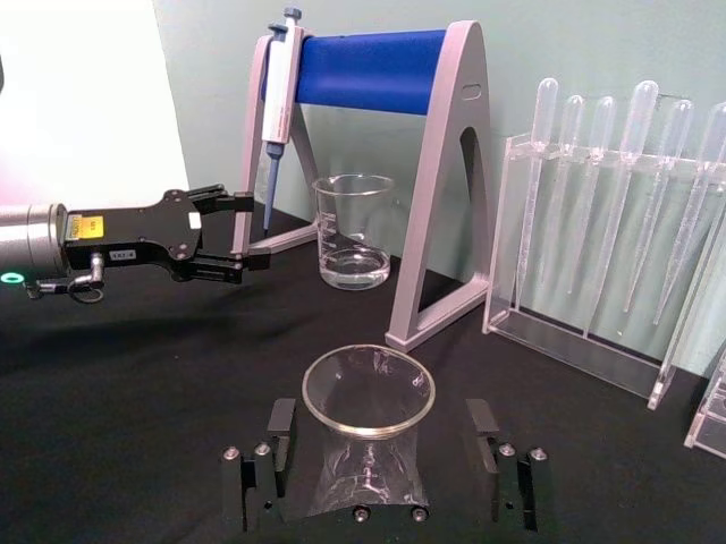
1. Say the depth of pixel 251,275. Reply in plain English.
It's roughly 0.551 meters from the lens.
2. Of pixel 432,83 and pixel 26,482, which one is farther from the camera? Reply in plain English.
That would be pixel 432,83.
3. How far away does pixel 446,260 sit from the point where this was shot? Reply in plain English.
The camera is 0.545 meters from pixel 446,260.
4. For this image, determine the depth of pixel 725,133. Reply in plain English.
Roughly 0.272 meters.
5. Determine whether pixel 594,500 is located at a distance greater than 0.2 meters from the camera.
yes
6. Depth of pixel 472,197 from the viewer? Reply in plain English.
Its depth is about 0.440 meters.
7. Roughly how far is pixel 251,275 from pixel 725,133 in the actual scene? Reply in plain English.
It's about 0.463 meters.
